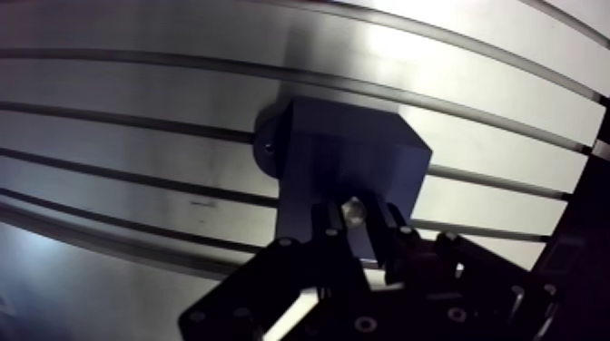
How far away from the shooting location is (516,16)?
19.4 cm

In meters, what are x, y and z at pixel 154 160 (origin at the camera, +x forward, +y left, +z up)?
(0.257, 0.107, 0.010)

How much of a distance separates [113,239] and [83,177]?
6.9 centimetres

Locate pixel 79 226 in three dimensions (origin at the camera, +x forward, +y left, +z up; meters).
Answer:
(0.294, 0.208, -0.051)

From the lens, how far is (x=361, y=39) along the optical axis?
0.695ft

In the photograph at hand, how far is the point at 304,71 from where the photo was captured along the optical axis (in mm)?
229

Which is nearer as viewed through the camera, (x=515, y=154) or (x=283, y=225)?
(x=283, y=225)

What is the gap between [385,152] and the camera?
170 mm

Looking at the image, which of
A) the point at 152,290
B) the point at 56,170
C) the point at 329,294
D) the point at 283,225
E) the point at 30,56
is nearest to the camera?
the point at 329,294

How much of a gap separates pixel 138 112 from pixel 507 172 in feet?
0.975

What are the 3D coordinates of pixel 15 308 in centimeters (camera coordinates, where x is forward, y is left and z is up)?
(35.6, 39.7, -19.4)

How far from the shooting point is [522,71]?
8.36 inches

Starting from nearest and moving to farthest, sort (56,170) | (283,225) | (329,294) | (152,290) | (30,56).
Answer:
1. (329,294)
2. (283,225)
3. (30,56)
4. (56,170)
5. (152,290)

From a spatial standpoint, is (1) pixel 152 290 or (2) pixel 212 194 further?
(1) pixel 152 290

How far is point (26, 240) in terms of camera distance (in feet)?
0.957

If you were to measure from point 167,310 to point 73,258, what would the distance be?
0.111 meters

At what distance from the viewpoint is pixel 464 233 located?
0.283m

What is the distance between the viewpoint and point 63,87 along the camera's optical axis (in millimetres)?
230

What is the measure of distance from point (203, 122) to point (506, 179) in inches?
9.71

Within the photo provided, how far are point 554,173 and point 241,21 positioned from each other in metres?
0.289

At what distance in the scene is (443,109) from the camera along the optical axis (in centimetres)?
23.7

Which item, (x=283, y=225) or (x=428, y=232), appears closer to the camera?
(x=283, y=225)

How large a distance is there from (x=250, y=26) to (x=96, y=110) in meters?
0.136
